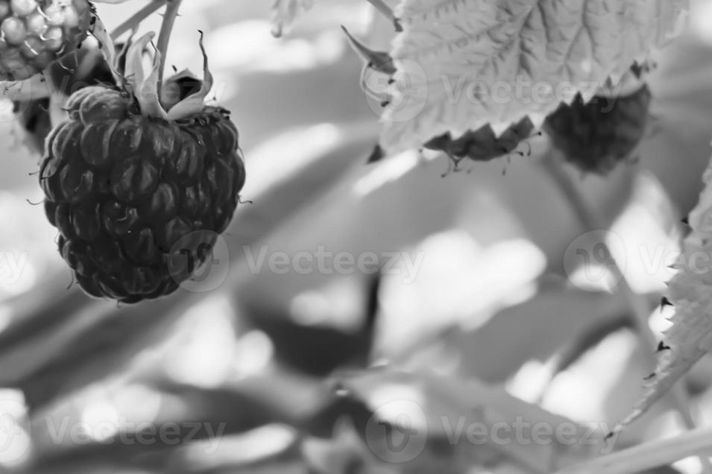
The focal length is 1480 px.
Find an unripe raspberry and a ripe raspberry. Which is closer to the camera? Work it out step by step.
Unripe raspberry: at (21, 14), depth ≈ 13.6 cm
Ripe raspberry: at (139, 189), depth ≈ 15.6 cm
Comparison: 13.6 < 15.6
Closer to the camera: unripe raspberry
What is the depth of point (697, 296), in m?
0.13
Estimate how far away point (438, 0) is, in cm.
12.5
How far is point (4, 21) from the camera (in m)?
0.14
